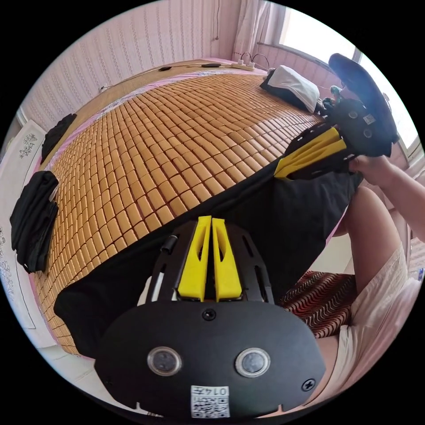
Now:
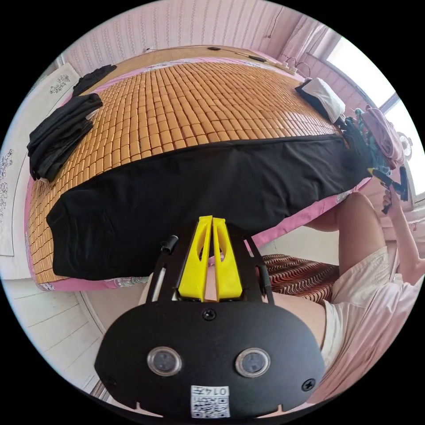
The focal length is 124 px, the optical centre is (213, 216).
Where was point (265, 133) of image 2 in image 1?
[242, 168]
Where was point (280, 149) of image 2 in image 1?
[267, 189]
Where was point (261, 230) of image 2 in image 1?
hidden
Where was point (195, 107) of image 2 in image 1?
[147, 160]
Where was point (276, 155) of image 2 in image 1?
[263, 201]
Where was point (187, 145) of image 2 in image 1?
[148, 229]
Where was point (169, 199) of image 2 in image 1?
hidden
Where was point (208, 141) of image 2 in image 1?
[172, 215]
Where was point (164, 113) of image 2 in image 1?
[116, 180]
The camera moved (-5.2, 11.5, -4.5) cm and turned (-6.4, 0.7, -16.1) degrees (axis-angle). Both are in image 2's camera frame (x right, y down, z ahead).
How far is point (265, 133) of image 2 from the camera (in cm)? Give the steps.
Same point in image 1: (242, 168)
Lens distortion: too large to triangulate
Estimated depth ~ 26.2 cm
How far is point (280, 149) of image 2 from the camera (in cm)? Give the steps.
Same point in image 1: (267, 189)
Lens distortion: too large to triangulate
Estimated depth ~ 24.4 cm
